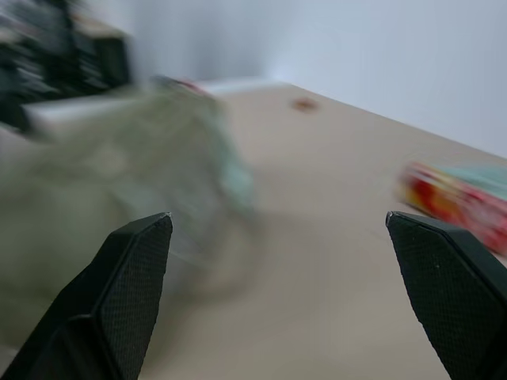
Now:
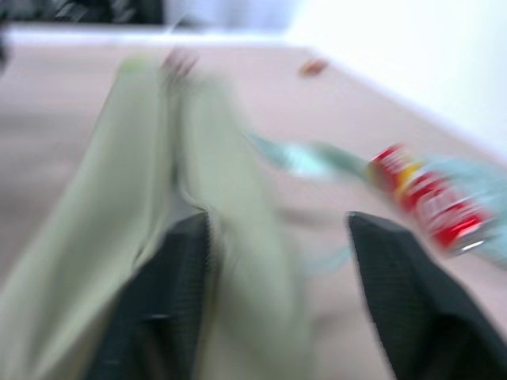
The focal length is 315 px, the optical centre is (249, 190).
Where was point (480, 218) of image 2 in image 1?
out of view
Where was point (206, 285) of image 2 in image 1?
on the gripper
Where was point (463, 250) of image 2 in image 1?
out of view
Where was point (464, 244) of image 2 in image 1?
out of view
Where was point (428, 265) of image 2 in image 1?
on the gripper
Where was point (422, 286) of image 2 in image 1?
on the gripper
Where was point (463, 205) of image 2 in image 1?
out of view
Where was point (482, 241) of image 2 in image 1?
out of view
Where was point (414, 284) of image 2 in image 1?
on the gripper
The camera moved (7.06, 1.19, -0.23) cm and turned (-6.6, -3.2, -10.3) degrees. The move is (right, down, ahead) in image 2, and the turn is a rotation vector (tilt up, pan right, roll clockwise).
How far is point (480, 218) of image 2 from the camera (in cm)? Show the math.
Same point in image 1: out of view, so can't triangulate
Depth by eye ≈ 30.9 cm
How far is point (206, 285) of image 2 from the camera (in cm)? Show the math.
Same point in image 1: it moves with the camera, so can't triangulate
Depth by eye ≈ 8.0 cm
